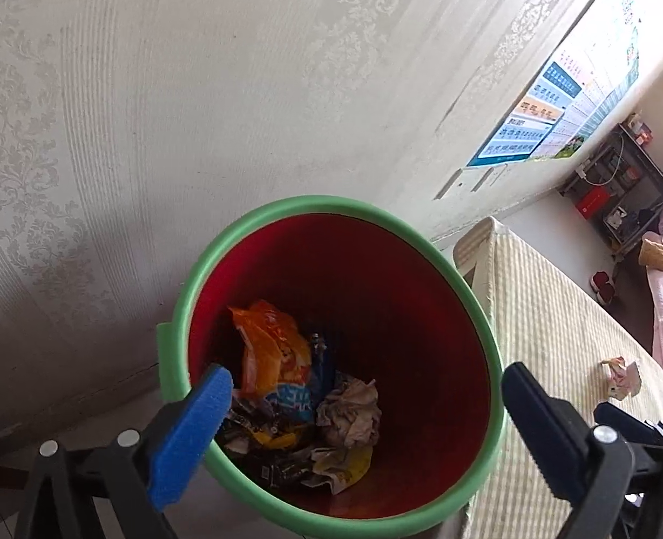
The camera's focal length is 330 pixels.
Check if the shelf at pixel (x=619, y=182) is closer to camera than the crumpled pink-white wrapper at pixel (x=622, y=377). No
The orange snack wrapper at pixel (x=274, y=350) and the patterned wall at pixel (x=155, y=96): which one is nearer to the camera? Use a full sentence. Between the orange snack wrapper at pixel (x=274, y=350) and the patterned wall at pixel (x=155, y=96), the lens is nearest to the patterned wall.
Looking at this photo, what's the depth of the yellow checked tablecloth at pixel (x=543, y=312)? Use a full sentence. As far as I can tell, the yellow checked tablecloth at pixel (x=543, y=312) is 341 mm from the camera.
